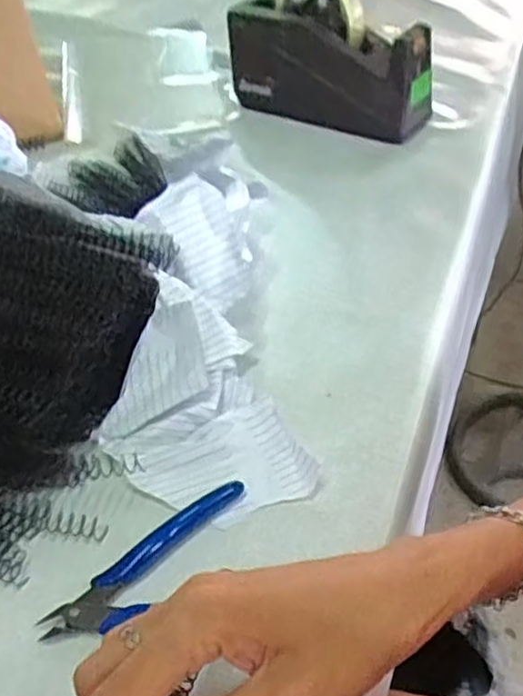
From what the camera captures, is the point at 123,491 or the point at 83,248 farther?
the point at 83,248

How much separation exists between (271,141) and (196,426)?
1.303ft

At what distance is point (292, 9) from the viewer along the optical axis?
739 millimetres

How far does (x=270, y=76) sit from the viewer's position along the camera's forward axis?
73.7 centimetres

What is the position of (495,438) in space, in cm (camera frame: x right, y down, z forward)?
(49.9, 19.1, 144.3)

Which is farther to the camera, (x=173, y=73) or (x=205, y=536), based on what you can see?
(x=173, y=73)

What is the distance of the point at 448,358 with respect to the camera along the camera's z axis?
1.601 ft

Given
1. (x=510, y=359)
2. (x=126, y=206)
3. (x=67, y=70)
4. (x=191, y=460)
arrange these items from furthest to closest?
(x=510, y=359)
(x=67, y=70)
(x=126, y=206)
(x=191, y=460)

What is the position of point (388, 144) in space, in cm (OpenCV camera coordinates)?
(12.4, -19.2, 70.4)

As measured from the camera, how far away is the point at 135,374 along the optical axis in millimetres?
446

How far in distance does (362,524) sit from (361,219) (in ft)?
1.02

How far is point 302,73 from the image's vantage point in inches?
28.37

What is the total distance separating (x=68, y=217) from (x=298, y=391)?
19.1 centimetres

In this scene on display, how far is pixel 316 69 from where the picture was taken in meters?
0.71

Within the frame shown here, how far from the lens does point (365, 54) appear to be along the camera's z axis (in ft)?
2.27

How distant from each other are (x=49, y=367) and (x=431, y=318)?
0.26 m

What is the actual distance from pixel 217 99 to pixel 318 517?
532 millimetres

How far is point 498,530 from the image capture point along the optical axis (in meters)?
0.28

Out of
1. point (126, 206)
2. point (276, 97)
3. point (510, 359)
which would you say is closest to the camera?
point (126, 206)

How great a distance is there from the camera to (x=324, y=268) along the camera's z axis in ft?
1.87

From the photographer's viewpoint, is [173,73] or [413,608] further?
[173,73]

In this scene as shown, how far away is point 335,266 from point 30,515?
0.30 metres

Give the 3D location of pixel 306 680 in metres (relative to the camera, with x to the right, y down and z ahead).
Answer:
(0.014, 0.113, 0.223)
